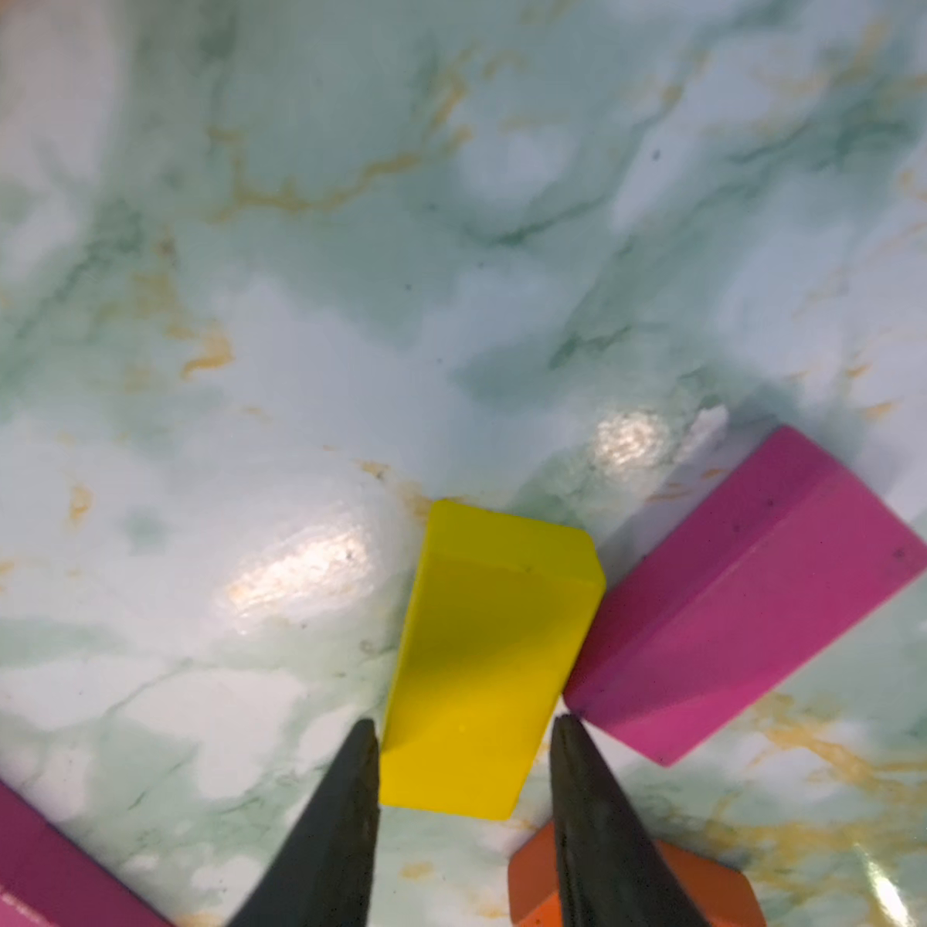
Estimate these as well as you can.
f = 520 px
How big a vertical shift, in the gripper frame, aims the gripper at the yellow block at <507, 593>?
up: 3.1 centimetres
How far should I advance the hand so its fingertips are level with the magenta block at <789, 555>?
0.6 centimetres
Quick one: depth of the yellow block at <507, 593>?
8.5 centimetres
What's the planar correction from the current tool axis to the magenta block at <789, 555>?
right: 5.4 centimetres, then up: 3.7 centimetres
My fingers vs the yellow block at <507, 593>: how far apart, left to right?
right: 0.9 centimetres
